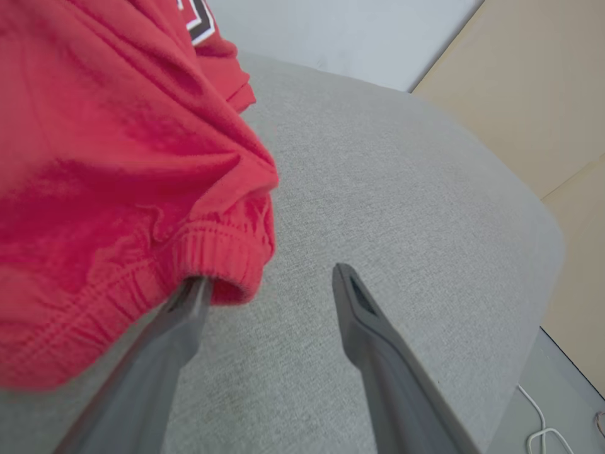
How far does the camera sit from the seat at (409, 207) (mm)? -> about 279mm
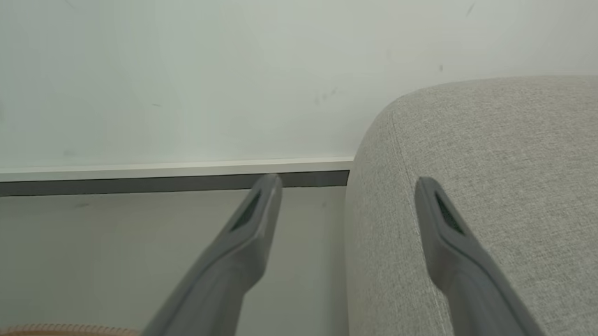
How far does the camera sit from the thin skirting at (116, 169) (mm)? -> about 696mm
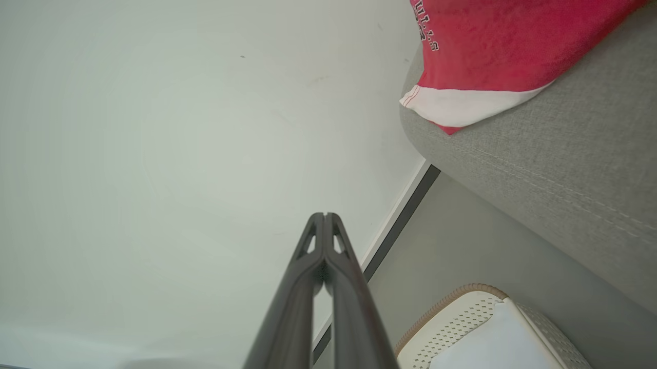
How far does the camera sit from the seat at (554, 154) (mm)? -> about 155mm
